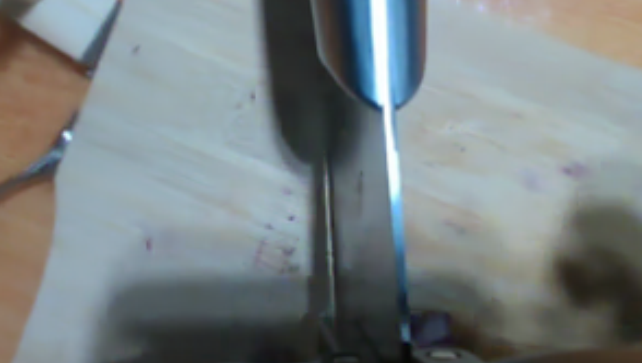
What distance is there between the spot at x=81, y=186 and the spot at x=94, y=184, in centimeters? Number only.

0.3

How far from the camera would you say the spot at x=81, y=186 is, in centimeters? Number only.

24.9

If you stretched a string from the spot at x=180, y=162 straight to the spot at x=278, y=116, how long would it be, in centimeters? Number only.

2.8

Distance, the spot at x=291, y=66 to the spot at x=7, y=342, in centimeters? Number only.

10.9

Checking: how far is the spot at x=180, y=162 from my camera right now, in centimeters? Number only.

24.9

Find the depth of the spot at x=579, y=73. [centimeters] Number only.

25.6

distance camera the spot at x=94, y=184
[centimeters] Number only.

24.9

